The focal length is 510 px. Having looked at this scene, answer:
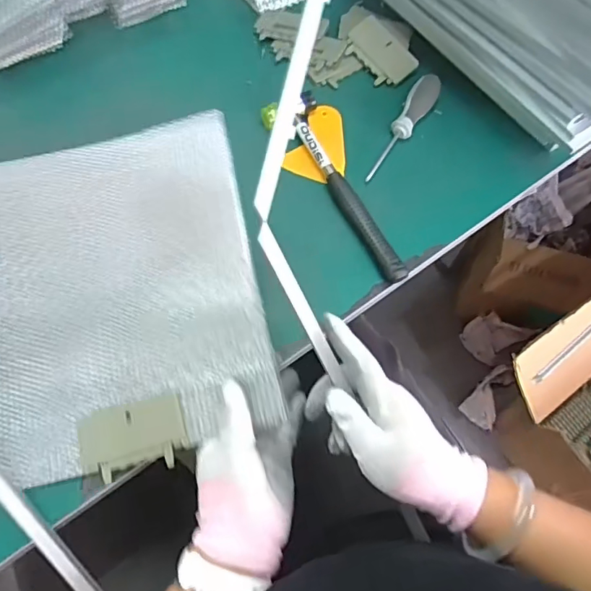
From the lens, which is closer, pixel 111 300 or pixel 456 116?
pixel 111 300

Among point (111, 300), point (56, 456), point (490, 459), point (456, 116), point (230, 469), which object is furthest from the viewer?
point (490, 459)

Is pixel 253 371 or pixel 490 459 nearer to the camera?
pixel 253 371

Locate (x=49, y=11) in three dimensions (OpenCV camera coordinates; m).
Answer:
(-0.260, -0.300, 0.542)

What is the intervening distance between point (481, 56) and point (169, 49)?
0.37 meters

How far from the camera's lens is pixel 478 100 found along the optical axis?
0.58m

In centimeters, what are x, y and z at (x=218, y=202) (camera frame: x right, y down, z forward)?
(-7.4, -8.9, 49.1)

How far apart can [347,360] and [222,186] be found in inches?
8.35

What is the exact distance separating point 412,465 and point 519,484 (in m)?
0.09

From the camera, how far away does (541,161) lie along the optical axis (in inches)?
22.62

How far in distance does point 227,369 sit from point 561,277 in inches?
35.56

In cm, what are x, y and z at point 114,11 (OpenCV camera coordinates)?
(-22.0, -34.4, 62.3)

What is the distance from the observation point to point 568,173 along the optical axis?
3.773 ft

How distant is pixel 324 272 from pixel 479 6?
298 mm

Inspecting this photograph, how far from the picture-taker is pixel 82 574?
40.9 centimetres

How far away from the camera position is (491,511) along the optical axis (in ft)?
1.26

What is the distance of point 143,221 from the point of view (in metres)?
0.51

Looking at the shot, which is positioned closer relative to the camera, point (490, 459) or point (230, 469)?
point (230, 469)

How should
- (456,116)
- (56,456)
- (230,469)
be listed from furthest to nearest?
(456,116) > (56,456) > (230,469)

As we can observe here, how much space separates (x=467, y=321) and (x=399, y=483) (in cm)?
94.5

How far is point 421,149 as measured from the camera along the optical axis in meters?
0.59

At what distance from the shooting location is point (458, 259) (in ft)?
4.17

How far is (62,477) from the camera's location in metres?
0.41
